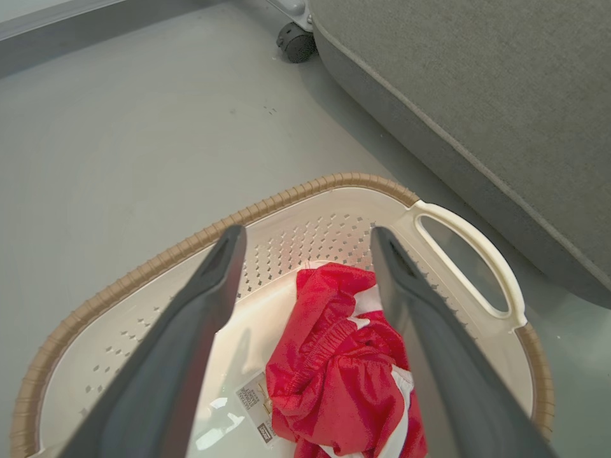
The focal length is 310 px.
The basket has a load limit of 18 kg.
(1) Can you tell how far the point near x=527, y=115 is from the camera?
Solution: It's roughly 0.269 metres from the lens.
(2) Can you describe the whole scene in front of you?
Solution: A cream-coloured basket with a tan rim sits on a smooth grey floor, with a crumpled red and white piece of fabric inside it. A large grey upholstered piece is at the upper right, and a dark caster wheel is near the top. My two gripper fingers reach into view over the basket.
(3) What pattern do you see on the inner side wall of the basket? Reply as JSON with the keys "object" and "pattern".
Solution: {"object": "basket inner wall", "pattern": "rows of small dots or holes"}
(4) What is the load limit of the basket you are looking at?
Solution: The basket's load limit is 18 kg.
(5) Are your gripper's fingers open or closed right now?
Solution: My gripper is open.
